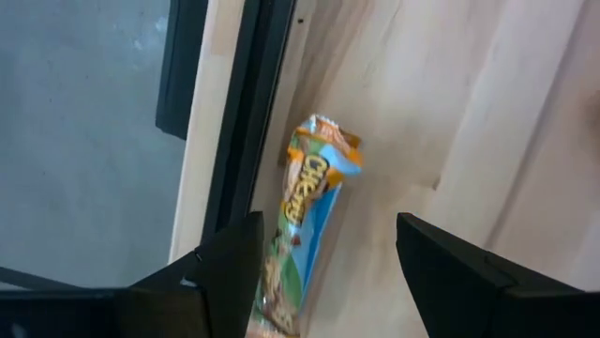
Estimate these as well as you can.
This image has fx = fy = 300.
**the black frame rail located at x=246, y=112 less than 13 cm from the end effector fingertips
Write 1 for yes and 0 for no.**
1

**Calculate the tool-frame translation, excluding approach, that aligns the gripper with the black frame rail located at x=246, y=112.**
left 3.7 cm; up 3.3 cm

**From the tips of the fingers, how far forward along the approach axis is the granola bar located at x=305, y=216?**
approximately 3.3 cm

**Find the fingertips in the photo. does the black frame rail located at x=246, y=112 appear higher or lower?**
higher

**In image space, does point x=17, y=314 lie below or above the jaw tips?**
below

